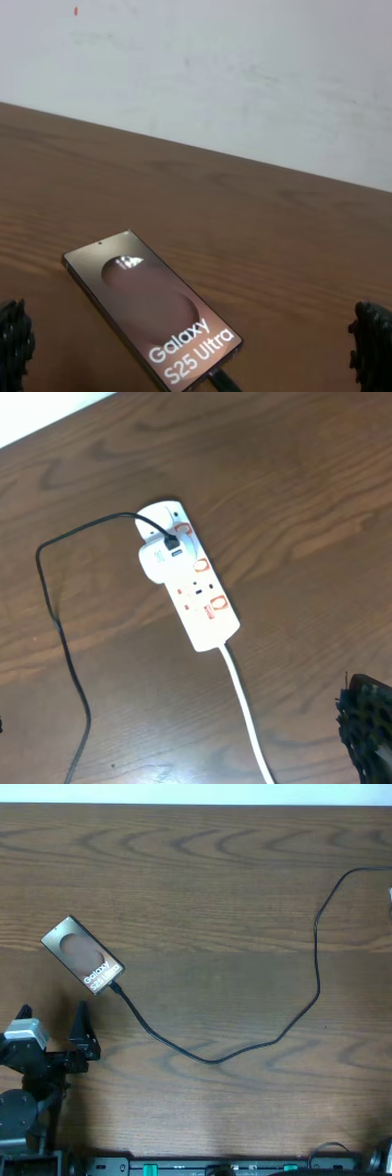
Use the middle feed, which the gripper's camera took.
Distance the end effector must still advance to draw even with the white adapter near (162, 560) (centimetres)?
34.6 cm.

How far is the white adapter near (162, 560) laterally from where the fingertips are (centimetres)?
Right 0.9 cm.

